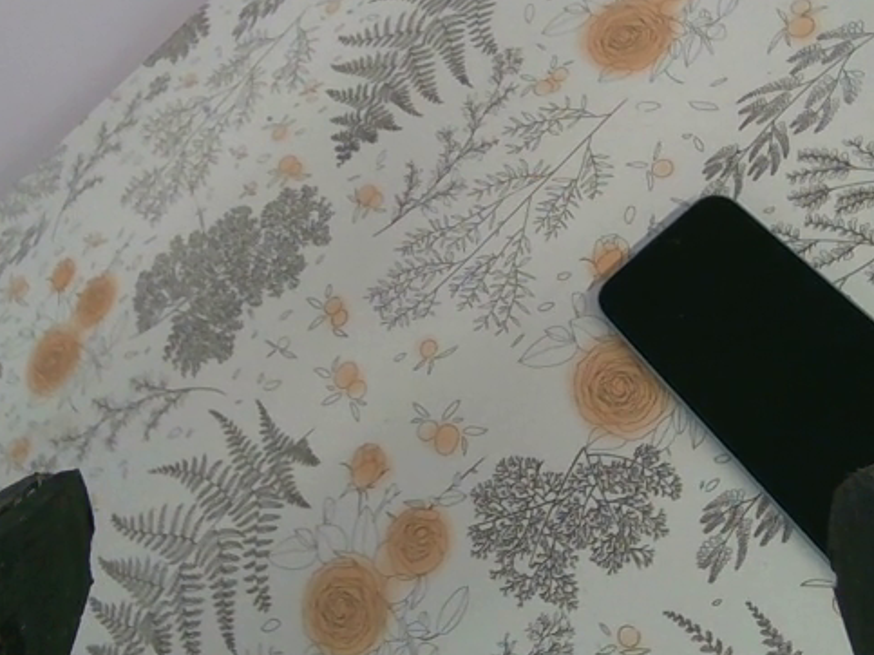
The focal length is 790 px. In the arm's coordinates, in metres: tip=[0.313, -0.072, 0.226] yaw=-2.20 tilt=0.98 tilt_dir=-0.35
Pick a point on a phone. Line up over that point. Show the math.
Phone: pixel (815, 397)
Where the gripper would land: (701, 597)
Offset right in the picture ≈ 0.050 m
Offset up in the picture ≈ 0.064 m
Picture right, in the arm's axes = (cos(yaw), sin(yaw)) = (cos(-2.20), sin(-2.20)) = (-0.589, -0.808)
Picture up, in the arm's axes = (-sin(yaw), cos(yaw)) = (0.808, -0.589)
Move = offset right · picture right + offset up · picture up = 0.050 · (-0.589, -0.808) + 0.064 · (0.808, -0.589) = (0.022, -0.078) m
Target = tip + move = (0.313, -0.072) + (0.022, -0.078) = (0.335, -0.150) m
Length of the move = √(0.022² + (-0.078)²) = 0.081 m
Lined up already (within 0.02 m)? 0.081 ≥ 0.02, so no
